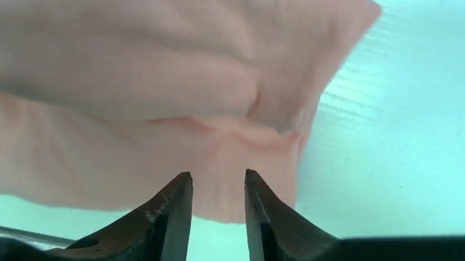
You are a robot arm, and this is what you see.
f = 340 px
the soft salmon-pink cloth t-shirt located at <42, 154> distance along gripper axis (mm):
51
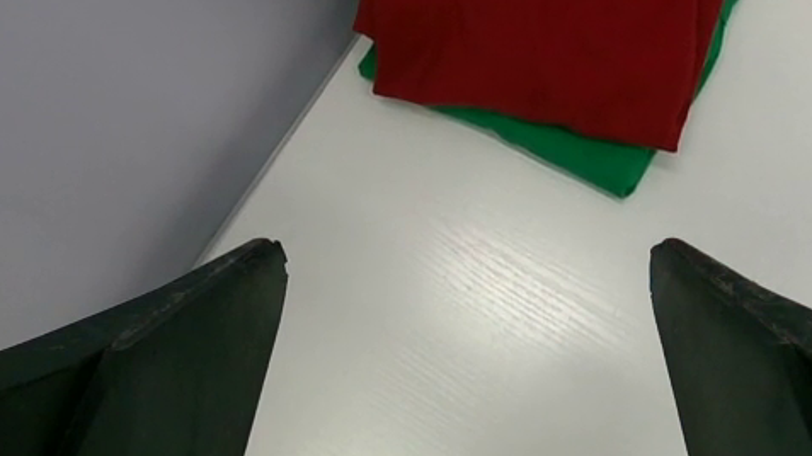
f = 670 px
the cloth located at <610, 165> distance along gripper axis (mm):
206
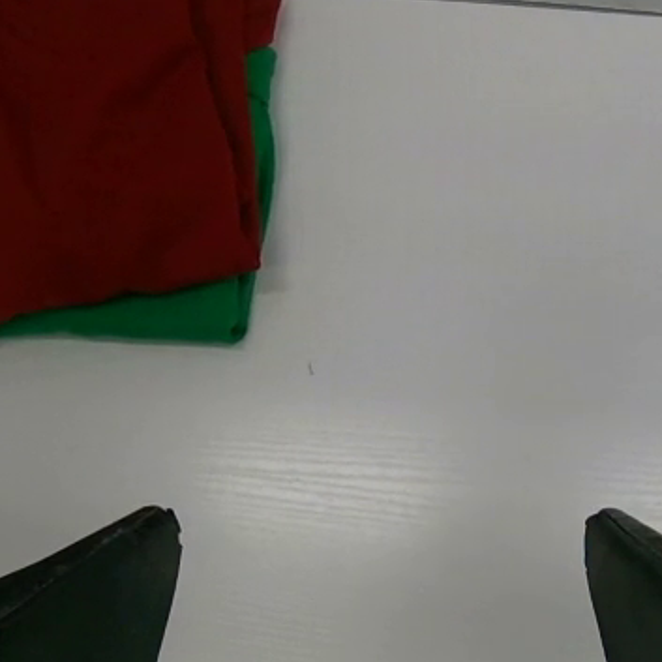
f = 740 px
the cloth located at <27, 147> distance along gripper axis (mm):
277
